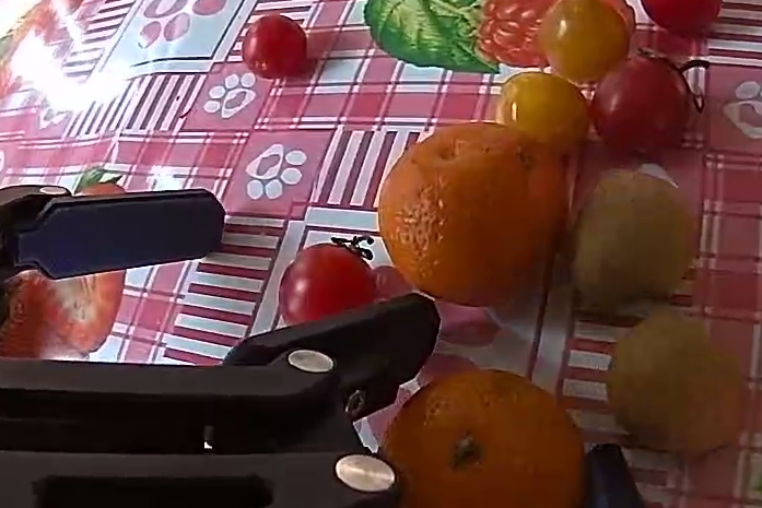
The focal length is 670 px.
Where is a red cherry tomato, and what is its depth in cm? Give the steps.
Location: (643, 105)
Opposite edges: (597, 86), (684, 124)
Size in pixels = √((684 - 597)² + (124 - 86)²) = 95 px
Actual size ≈ 2.1 cm
Depth = focal length · actual size / size in pixels = 670 · 2.1 / 95 = 14.8 cm
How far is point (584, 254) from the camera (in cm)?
12.8
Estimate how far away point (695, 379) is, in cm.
11.3
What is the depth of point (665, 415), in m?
0.114
